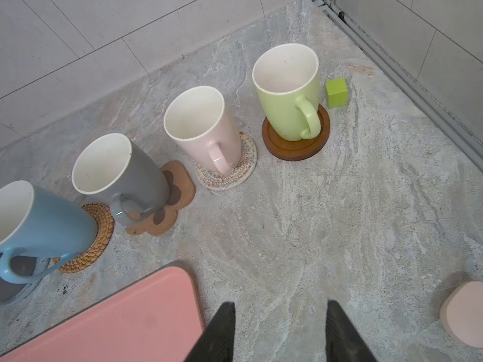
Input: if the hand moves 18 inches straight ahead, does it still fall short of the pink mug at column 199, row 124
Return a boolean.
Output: false
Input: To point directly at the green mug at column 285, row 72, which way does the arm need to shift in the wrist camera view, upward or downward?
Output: It's up.
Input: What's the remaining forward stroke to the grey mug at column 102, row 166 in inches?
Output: About 9.0 inches along the axis.
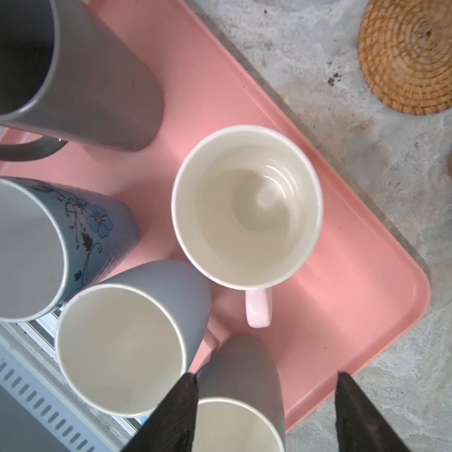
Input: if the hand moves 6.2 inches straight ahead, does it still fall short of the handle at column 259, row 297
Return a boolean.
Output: false
